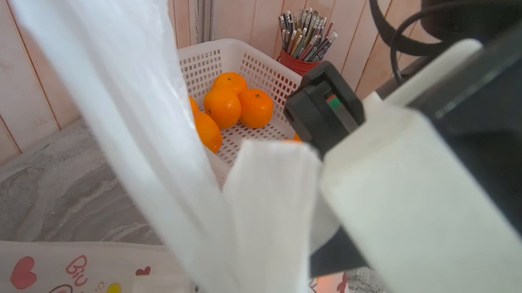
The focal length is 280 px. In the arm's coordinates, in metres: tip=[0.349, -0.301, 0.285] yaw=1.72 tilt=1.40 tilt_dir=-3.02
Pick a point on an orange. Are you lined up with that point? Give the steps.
Orange: pixel (255, 100)
Where the gripper would land, going straight down: below the image
Offset right in the image: about -0.021 m
Offset up in the image: about 0.385 m
Image right, in the arm's axes = (cos(yaw), sin(yaw)) = (cos(1.72), sin(1.72)) = (-0.149, 0.989)
Image up, in the arm's axes = (-sin(yaw), cos(yaw)) = (-0.989, -0.149)
Move = offset right * image right + offset up * image up = -0.021 * (-0.149, 0.989) + 0.385 * (-0.989, -0.149) = (-0.378, -0.078) m
Target = tip + move = (0.349, -0.301) + (-0.378, -0.078) = (-0.029, -0.379) m
Length of the move = sqrt((-0.378)^2 + (-0.078)^2) = 0.386 m
Lined up (within 0.02 m)? 0.386 >= 0.02, so no
